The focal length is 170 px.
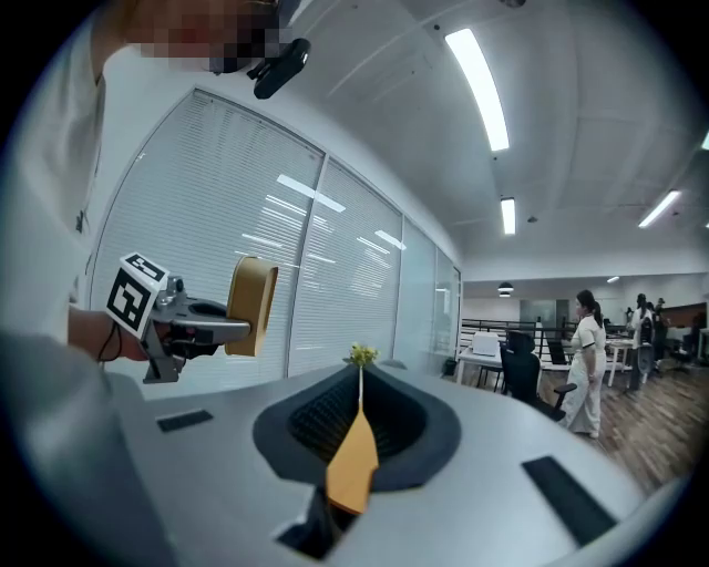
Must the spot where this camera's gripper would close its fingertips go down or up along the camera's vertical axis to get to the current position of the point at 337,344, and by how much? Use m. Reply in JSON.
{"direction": "down", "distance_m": 0.422}

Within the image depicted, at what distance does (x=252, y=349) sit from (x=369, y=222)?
144.1 centimetres

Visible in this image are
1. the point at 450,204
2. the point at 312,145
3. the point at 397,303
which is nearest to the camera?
the point at 312,145

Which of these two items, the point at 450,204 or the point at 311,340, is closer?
the point at 311,340

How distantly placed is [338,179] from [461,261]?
417.0 centimetres

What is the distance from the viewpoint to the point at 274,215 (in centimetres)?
89.6

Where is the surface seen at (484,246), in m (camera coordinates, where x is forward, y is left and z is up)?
(3.872, -3.437, 0.928)

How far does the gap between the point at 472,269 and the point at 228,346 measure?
5102 mm

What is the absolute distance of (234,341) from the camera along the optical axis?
0.599ft

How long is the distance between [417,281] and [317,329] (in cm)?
149.4

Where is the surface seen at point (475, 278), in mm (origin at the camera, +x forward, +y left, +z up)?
(3976, -3172, 53)

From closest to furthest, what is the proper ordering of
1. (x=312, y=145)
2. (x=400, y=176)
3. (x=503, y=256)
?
(x=312, y=145) → (x=400, y=176) → (x=503, y=256)

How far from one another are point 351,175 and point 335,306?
112.6 cm

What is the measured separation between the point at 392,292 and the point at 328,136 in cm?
158.4

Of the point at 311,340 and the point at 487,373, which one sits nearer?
the point at 311,340

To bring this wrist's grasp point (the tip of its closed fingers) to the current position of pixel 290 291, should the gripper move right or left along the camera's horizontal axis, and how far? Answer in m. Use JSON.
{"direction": "left", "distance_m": 0.400}

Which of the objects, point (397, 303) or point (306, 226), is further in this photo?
point (397, 303)

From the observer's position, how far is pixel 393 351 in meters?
1.68

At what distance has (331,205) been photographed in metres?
1.18

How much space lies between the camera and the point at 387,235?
1.66m

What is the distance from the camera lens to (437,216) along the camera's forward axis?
2.83 metres

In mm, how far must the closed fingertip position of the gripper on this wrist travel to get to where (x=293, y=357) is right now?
1007

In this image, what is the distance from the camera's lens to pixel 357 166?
1.39m

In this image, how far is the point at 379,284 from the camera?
154.7cm

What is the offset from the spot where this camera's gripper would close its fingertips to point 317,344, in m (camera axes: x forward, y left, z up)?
(0.955, 0.267, -0.380)

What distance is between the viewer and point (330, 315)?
3.770ft

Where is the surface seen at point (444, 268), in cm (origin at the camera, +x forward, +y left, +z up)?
(302.5, -167.6, 23.2)
